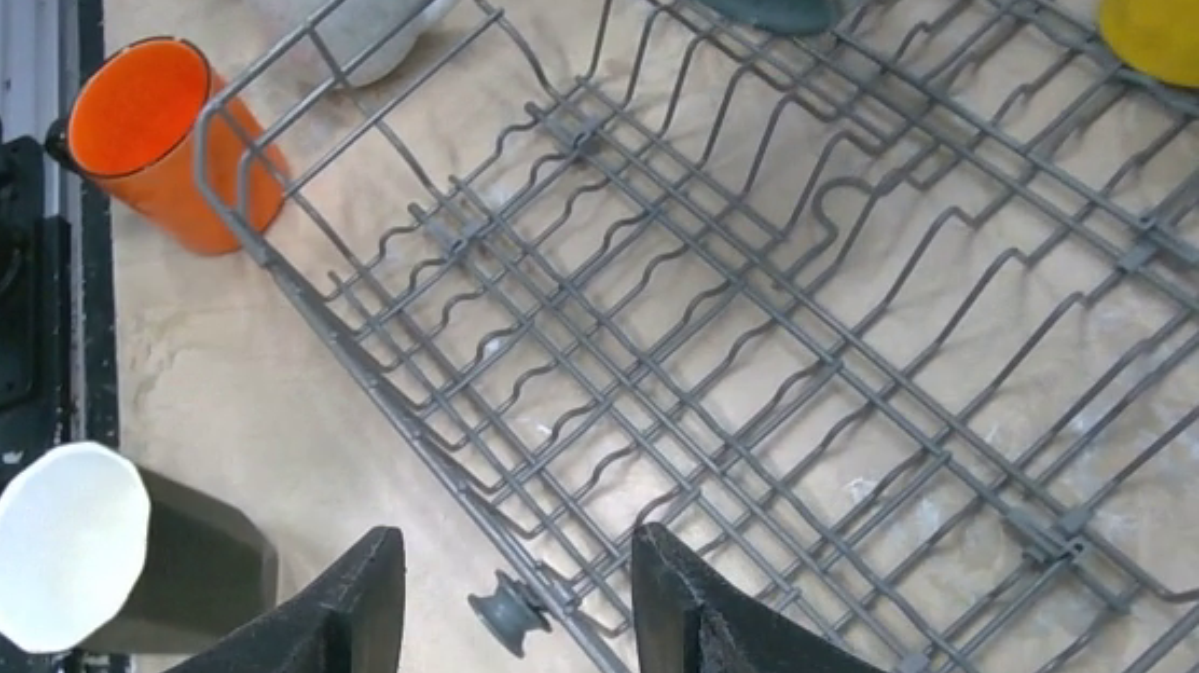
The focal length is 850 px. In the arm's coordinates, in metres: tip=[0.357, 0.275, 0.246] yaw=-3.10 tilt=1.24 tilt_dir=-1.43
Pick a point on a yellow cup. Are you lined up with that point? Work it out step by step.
Yellow cup: at (1148, 11)
Where the gripper would land if lowered vertically: (675, 656)
Offset right in the image ≈ 0.218 m
Offset up in the image ≈ 0.252 m
Image right, in the arm's axes = (cos(yaw), sin(yaw)) = (cos(-3.10), sin(-3.10)) = (-0.999, -0.042)
Image up, in the arm's axes = (-sin(yaw), cos(yaw)) = (0.042, -0.999)
Move = offset right · image right + offset up · image up = 0.218 · (-0.999, -0.042) + 0.252 · (0.042, -0.999) = (-0.207, -0.261) m
Target = tip + move = (0.357, 0.275) + (-0.207, -0.261) = (0.150, 0.014) m
Length of the move = √((-0.207)² + (-0.261)²) = 0.333 m
Lined up (within 0.02 m)? 0.333 ≥ 0.02, so no
